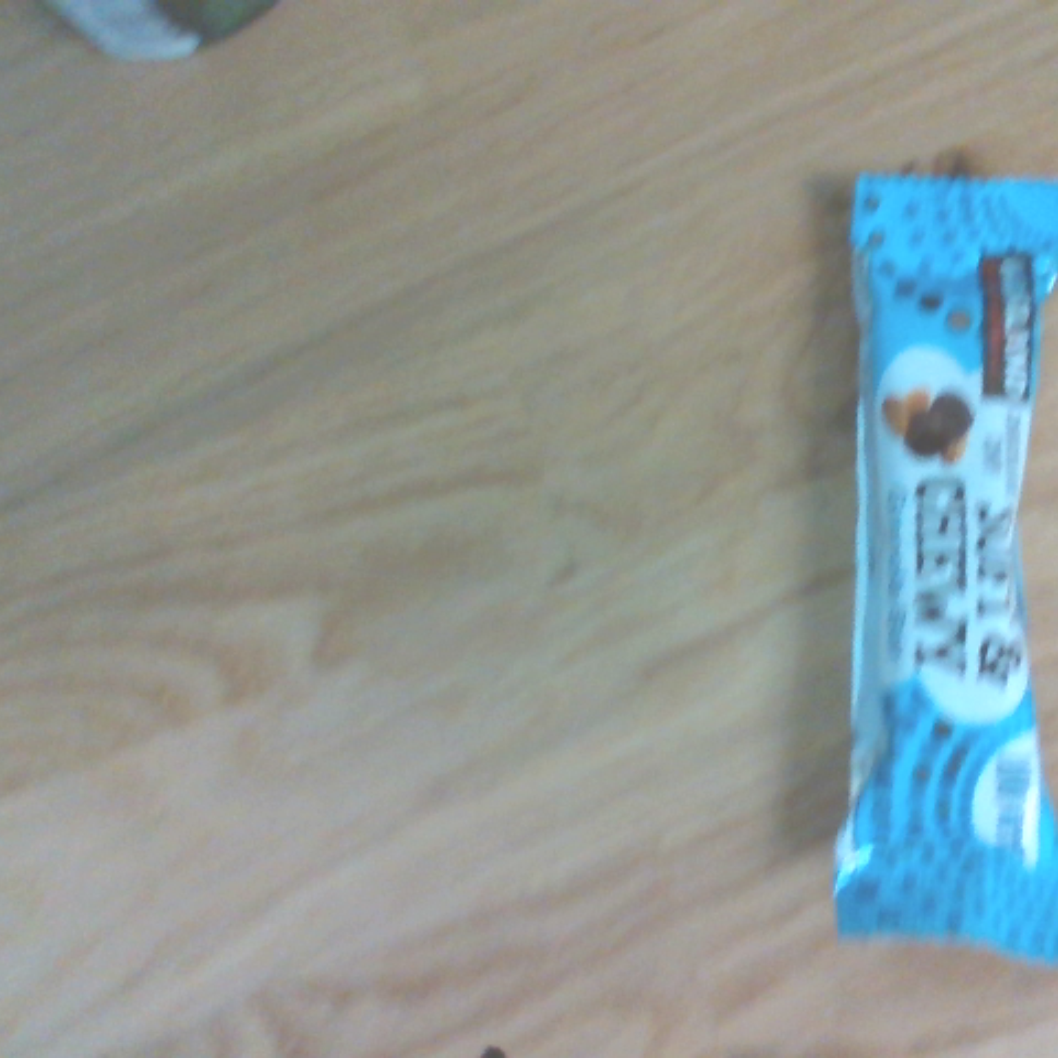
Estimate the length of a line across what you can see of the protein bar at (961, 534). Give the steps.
Physical size ≈ 14.4 cm
Edges: (951, 941), (971, 181)
Size in the image = sqrt((971 - 951)^2 + (941 - 181)^2) = 760 px
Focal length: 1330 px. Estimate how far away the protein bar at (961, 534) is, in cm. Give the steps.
Depth = focal length * physical size / size in the image = 1330 * 14.4 / 760 = 25.2 cm
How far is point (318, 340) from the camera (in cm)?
28.0
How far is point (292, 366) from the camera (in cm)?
28.0
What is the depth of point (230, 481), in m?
0.277
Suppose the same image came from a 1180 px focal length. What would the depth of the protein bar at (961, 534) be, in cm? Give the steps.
Depth = focal length * physical size / size in the image = 1180 * 14.4 / 760 = 22.4 cm
